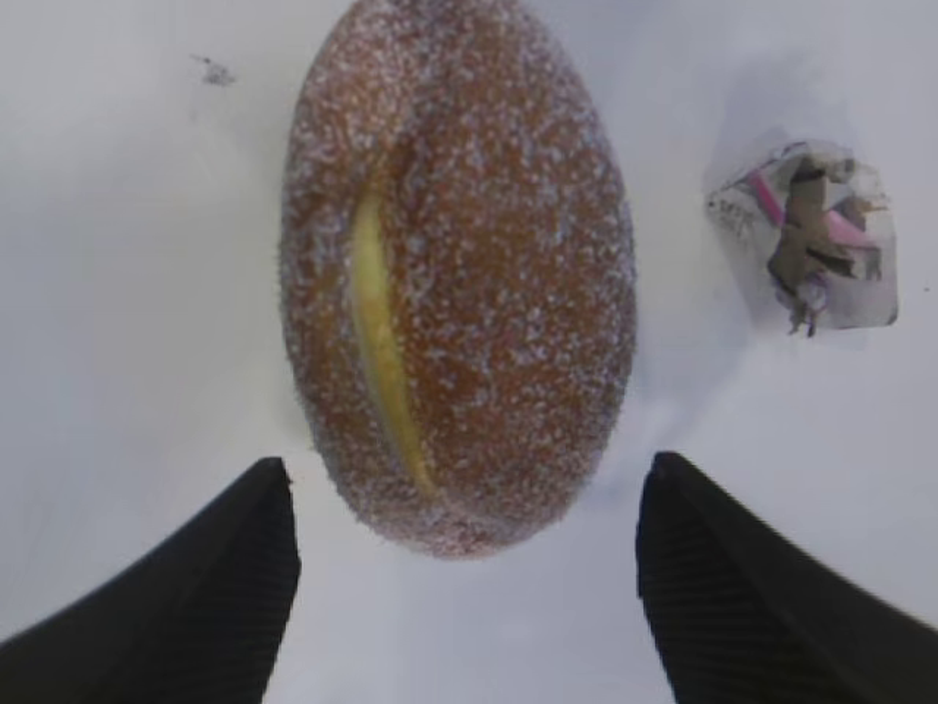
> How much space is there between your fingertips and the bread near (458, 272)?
around 3.7 centimeters
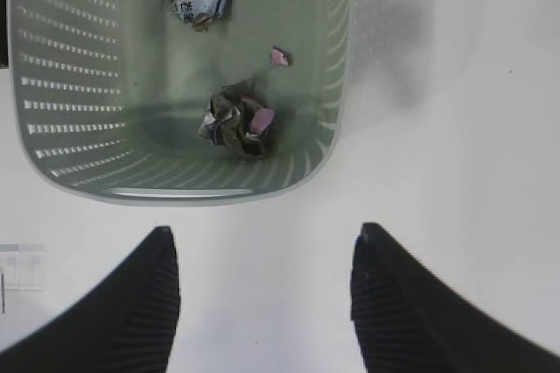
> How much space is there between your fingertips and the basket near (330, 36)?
around 18.6 centimeters
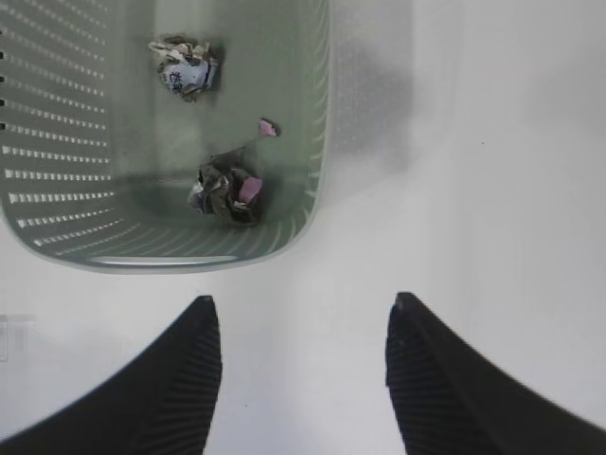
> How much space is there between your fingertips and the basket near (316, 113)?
around 18.0 centimeters
